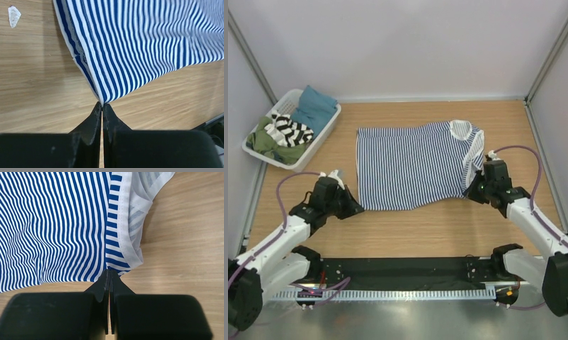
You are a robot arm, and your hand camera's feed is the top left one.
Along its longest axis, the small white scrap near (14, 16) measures 0.015 metres.
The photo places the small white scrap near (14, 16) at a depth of 0.131 metres.
